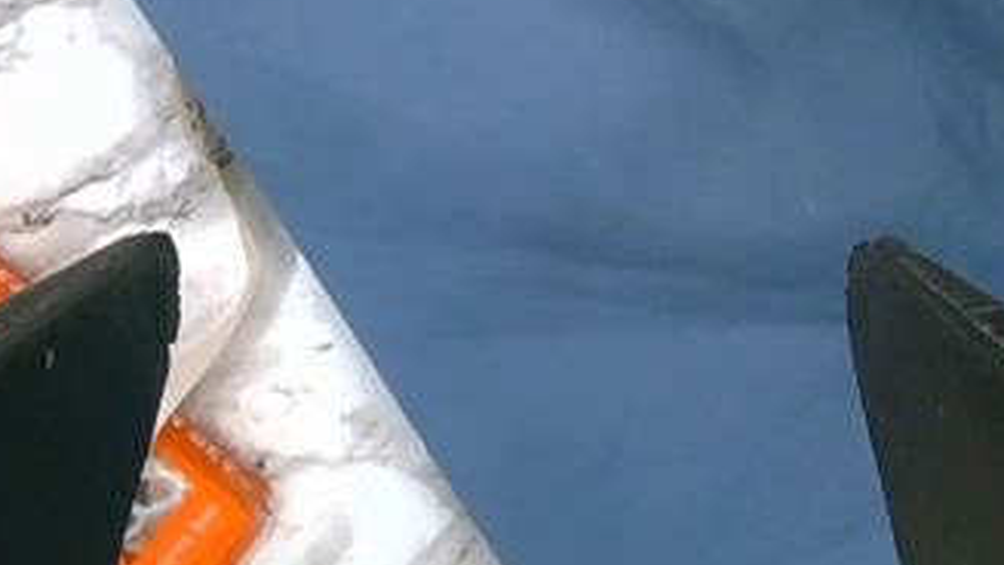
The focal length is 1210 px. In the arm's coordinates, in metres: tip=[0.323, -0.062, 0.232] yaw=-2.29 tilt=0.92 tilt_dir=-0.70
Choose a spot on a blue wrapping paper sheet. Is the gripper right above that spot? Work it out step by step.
Blue wrapping paper sheet: pixel (581, 158)
Spot straight below the gripper: (553, 204)
Error right in the picture ≈ 0.008 m
Error up in the picture ≈ 0.014 m
Picture right, in the arm's axes = (cos(yaw), sin(yaw)) = (cos(-2.29), sin(-2.29)) = (-0.659, -0.752)
Picture up, in the arm's axes = (-sin(yaw), cos(yaw)) = (0.752, -0.659)
Move = error right × picture right + error up × picture up = 0.008 × (-0.659, -0.752) + 0.014 × (0.752, -0.659) = (0.005, -0.015) m
Target = tip + move = (0.323, -0.062) + (0.005, -0.015) = (0.328, -0.077) m
Distance to move = √(0.005² + (-0.015)²) = 0.016 m
Lined up (within 0.02 m)? 0.016 < 0.02, so yes
